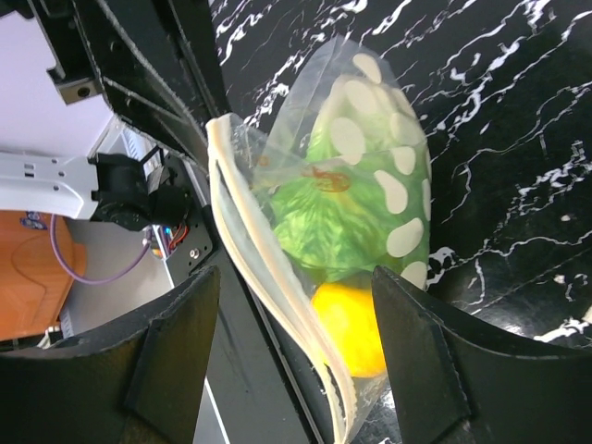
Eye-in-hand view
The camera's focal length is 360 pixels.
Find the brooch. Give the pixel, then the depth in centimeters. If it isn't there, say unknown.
unknown
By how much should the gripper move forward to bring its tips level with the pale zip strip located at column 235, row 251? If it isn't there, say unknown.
~1.2 cm
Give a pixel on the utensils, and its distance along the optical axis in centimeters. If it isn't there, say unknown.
unknown
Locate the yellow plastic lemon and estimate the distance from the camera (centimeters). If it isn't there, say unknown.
column 350, row 324, 25.1 cm
